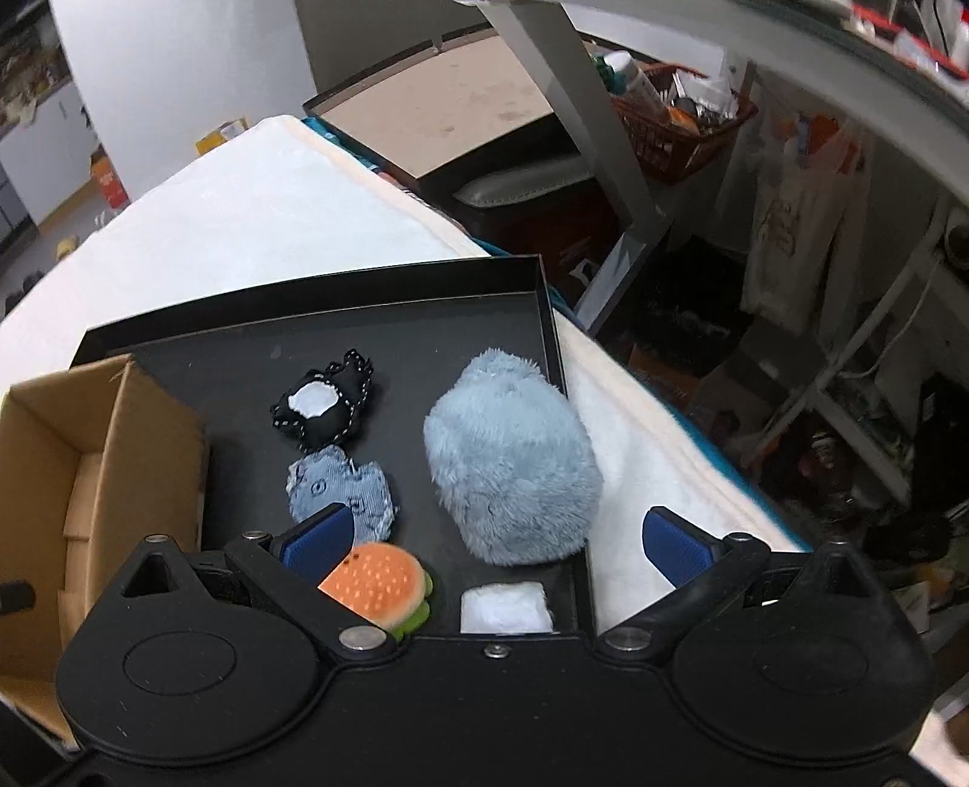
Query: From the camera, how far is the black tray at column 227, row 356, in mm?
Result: ~290 mm.
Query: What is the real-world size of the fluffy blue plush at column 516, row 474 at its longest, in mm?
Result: ~94 mm.
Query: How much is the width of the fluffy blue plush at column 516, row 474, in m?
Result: ~0.07 m.
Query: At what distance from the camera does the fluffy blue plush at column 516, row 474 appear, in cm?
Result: ~17 cm.
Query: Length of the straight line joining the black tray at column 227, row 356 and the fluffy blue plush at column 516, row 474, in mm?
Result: ~246 mm.
